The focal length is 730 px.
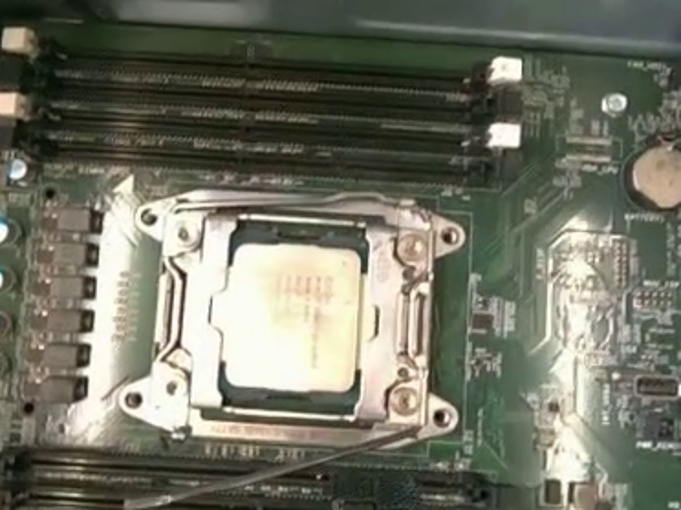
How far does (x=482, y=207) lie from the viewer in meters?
0.233

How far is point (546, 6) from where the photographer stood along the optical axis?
210 mm

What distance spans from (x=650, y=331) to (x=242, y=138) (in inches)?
5.67

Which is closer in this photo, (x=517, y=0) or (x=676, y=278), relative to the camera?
(x=517, y=0)

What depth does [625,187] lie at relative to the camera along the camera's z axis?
23.4 cm

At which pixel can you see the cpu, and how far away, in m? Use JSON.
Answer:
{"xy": [297, 320], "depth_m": 0.220}

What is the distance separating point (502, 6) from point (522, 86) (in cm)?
3.4

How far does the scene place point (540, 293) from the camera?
23.1cm

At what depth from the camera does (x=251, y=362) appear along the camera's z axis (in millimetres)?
219

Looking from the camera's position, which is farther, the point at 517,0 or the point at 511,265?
the point at 511,265

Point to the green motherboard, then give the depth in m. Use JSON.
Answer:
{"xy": [588, 297], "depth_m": 0.232}

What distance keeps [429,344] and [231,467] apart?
0.071 metres

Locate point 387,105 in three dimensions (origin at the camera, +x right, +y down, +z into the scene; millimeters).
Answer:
(15, -48, 231)

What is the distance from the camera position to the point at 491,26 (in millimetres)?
227

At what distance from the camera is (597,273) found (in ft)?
0.763

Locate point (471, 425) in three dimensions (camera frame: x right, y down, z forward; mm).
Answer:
(41, 53, 227)

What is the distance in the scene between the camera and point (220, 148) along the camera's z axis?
23.1 centimetres

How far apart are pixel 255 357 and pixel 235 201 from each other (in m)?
0.048
